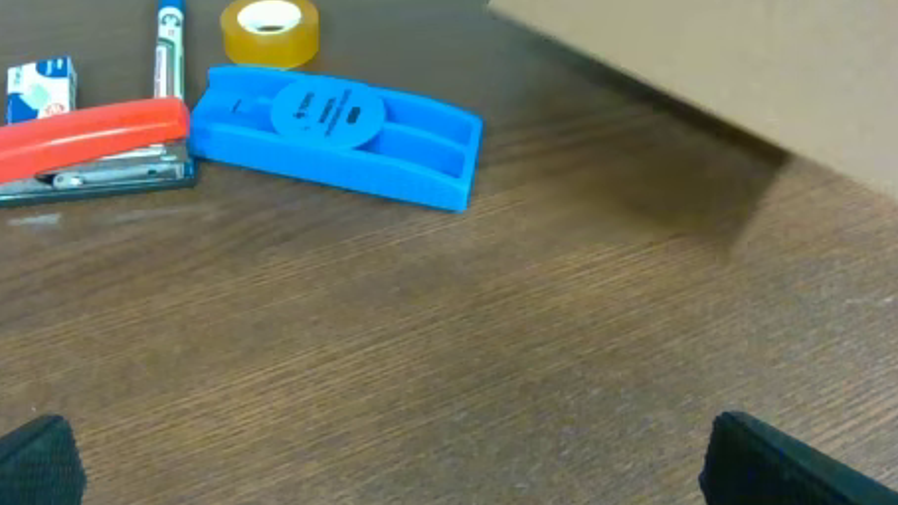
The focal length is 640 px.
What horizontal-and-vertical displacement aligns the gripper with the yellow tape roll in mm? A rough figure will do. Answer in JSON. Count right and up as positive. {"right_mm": -74, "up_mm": 13}
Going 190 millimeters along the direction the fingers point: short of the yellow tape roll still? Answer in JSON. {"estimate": true}
